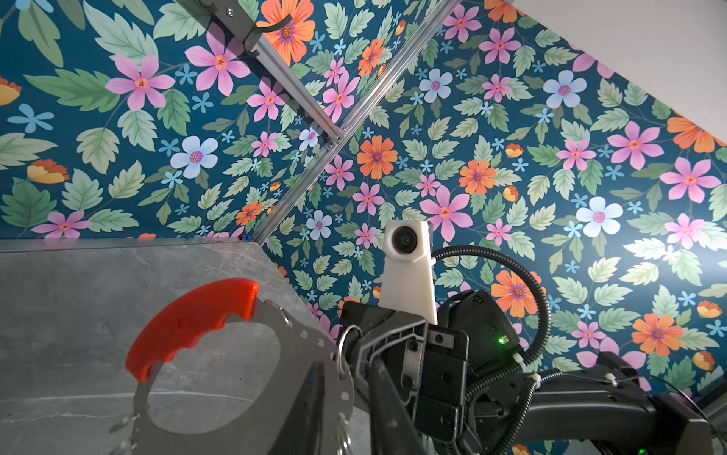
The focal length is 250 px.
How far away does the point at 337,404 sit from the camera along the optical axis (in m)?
0.11

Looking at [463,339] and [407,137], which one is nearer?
[463,339]

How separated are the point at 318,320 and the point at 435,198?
460 millimetres

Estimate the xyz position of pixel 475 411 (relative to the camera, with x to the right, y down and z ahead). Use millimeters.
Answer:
(128, 169, 254)

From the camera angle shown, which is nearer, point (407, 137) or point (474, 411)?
point (474, 411)

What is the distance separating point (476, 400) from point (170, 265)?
0.53 m

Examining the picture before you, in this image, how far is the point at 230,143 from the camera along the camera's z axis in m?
0.51

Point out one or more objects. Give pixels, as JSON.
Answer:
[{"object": "red segment", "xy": [189, 319]}]

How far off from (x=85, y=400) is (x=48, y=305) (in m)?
0.12

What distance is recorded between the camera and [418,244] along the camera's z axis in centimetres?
20.6

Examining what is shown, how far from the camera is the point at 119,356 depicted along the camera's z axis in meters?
0.33

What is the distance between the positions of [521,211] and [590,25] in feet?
1.48

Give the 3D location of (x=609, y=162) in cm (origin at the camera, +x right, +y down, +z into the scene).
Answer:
(61.2, -14.9, 59.5)

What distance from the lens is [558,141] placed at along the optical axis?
0.62 m

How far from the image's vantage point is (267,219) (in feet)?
2.67

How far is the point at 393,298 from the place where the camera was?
0.23 m

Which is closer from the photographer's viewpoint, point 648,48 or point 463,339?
point 463,339

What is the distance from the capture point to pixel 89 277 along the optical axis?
1.199 feet
